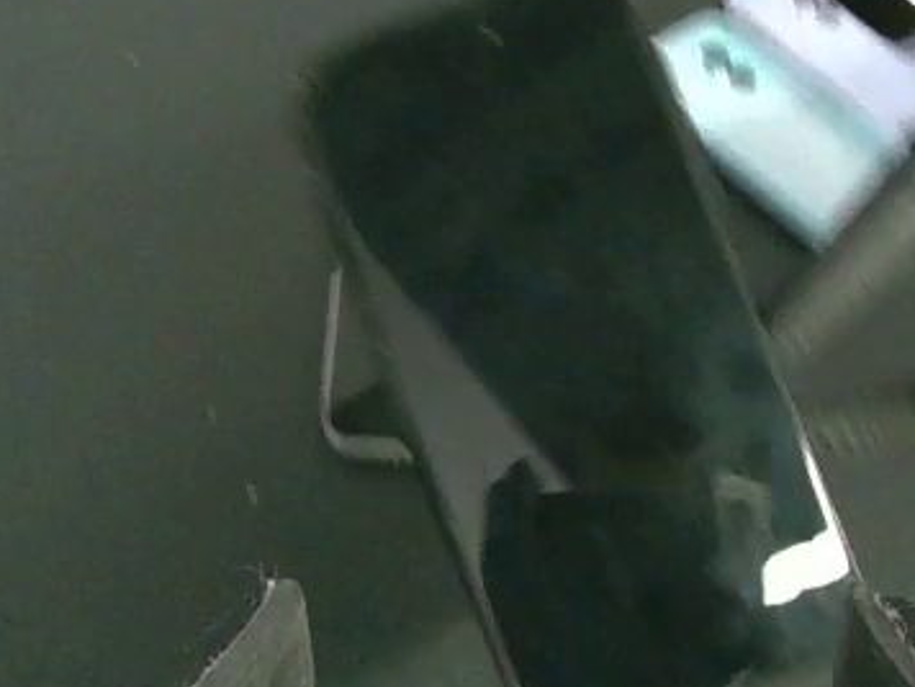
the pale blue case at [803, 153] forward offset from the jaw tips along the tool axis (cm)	38.9
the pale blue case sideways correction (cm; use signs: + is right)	10.4
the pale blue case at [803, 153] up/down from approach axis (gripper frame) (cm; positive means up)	-7.2
